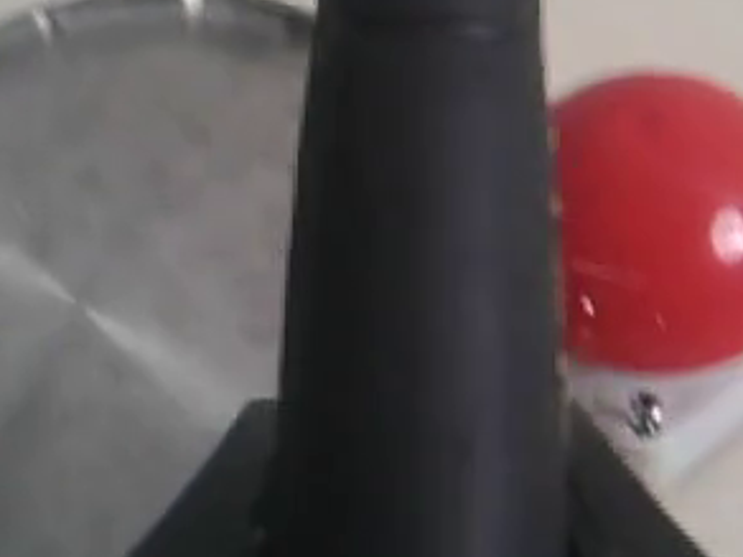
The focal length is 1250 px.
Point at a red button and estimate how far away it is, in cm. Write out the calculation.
Position in the image: (695, 207)
Endpoints: (688, 77), (704, 364)
Size in the image = sqrt((704 - 688)^2 + (364 - 77)^2) = 287 px
Real size: about 7.5 cm
Distance = focal length * real size / size in the image = 1250 * 7.5 / 287 = 32.7 cm
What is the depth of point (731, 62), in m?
0.425
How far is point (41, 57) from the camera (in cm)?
48.4
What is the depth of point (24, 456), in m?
0.385
